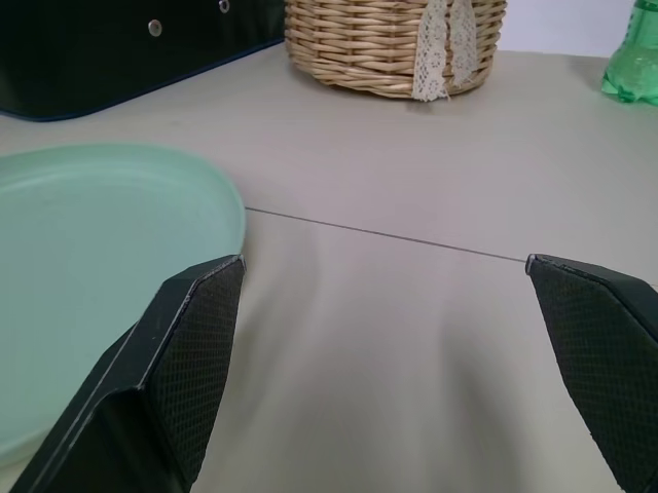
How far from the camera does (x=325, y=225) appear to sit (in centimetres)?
21.5

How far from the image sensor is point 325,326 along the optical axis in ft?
0.525

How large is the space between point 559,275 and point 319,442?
0.272ft

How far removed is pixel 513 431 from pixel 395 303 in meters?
0.064

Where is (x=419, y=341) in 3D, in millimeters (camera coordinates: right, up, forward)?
(37, -37, 155)

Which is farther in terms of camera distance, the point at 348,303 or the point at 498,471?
the point at 348,303

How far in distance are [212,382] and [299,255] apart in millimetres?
119

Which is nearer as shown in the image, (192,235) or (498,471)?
(498,471)

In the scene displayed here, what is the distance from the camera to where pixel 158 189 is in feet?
0.752

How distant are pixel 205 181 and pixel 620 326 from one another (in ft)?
0.676

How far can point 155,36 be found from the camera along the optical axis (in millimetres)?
373

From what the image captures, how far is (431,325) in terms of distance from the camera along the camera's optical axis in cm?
16.2

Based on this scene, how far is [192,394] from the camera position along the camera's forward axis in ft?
0.228

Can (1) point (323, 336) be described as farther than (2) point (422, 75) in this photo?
No

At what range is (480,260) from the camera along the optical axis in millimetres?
195

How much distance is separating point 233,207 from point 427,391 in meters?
0.126

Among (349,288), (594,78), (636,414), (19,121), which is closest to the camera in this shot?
(636,414)

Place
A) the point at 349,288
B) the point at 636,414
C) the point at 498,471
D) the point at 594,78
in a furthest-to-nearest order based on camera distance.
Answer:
the point at 594,78 > the point at 349,288 > the point at 498,471 > the point at 636,414

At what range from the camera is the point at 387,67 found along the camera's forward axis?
34.4 centimetres

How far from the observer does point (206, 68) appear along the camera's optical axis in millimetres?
443

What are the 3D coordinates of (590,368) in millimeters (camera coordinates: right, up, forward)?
(52, -24, 78)

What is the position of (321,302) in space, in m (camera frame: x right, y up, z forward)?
(-0.001, -0.024, 0.171)

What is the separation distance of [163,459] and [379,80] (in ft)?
1.146
